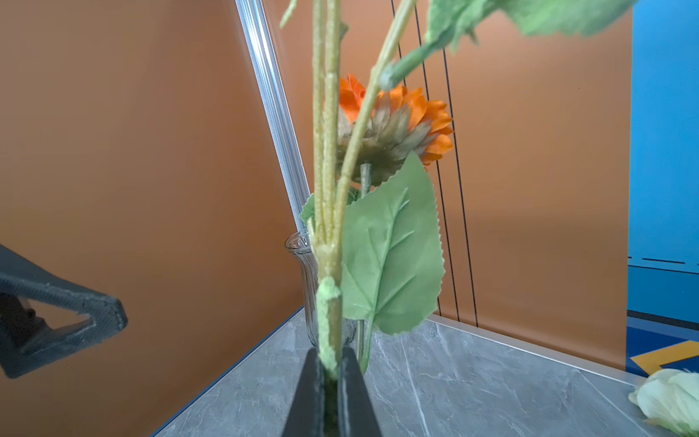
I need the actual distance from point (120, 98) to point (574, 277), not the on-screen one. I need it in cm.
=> about 79cm
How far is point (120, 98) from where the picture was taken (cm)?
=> about 47cm
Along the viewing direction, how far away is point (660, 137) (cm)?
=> about 35cm
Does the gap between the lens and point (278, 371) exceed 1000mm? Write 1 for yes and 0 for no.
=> 0
